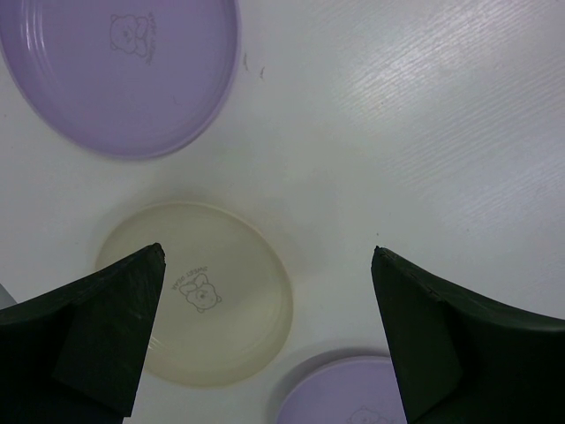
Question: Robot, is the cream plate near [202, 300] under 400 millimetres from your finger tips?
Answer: Yes

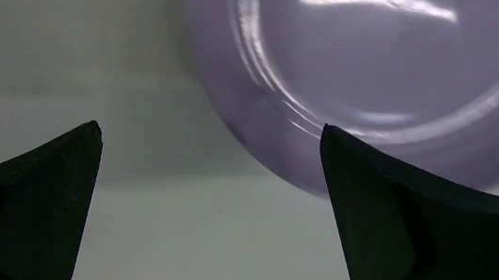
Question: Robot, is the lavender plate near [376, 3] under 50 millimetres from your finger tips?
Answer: No

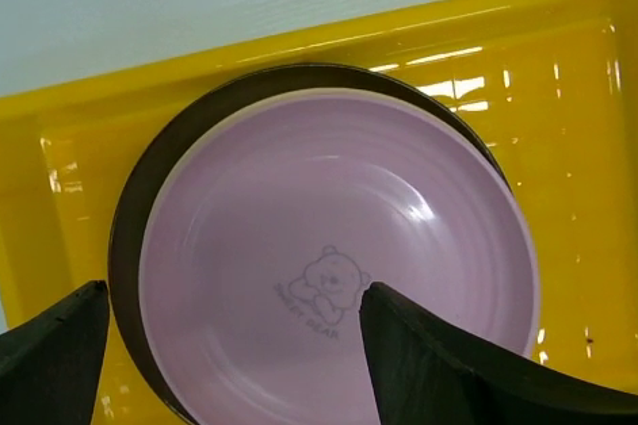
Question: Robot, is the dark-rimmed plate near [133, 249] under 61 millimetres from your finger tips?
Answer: No

